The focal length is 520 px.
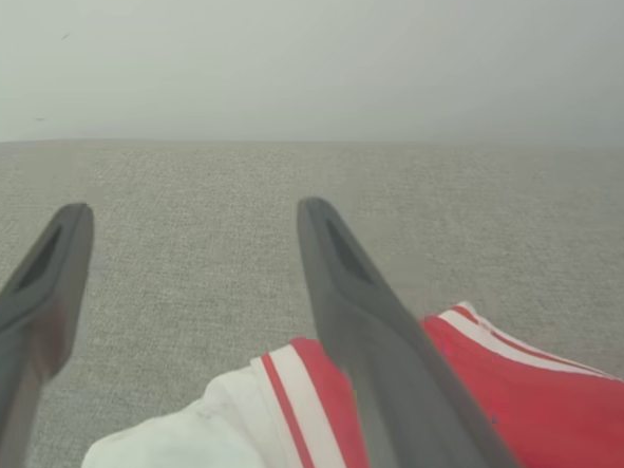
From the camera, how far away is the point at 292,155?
407 mm

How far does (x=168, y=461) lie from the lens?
16.7cm

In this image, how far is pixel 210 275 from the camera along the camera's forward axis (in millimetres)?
275

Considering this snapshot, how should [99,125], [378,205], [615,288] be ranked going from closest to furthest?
1. [615,288]
2. [378,205]
3. [99,125]

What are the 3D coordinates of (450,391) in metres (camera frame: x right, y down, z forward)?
(0.017, 0.020, 0.070)

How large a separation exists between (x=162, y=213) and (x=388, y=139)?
0.354m

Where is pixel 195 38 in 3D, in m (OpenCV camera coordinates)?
(-0.129, -0.220, 0.551)

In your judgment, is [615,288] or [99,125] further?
[99,125]

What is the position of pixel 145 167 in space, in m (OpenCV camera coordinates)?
(-0.127, -0.050, 0.378)

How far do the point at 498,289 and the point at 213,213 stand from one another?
16.5 cm

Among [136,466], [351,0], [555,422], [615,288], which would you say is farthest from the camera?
[351,0]

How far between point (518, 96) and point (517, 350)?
1.385 ft

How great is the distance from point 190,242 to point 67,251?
215 millimetres

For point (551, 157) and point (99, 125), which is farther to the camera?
point (99, 125)

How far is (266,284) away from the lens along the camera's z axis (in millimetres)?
272

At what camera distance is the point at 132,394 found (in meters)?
0.215

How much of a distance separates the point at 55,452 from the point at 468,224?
0.809ft

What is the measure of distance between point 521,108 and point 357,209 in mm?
343

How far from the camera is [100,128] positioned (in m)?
0.624

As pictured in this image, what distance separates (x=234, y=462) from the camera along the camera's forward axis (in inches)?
6.68

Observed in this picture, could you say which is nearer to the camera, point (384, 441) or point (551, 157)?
point (384, 441)

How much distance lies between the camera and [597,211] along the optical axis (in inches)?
13.35

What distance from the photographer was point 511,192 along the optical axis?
0.357 meters
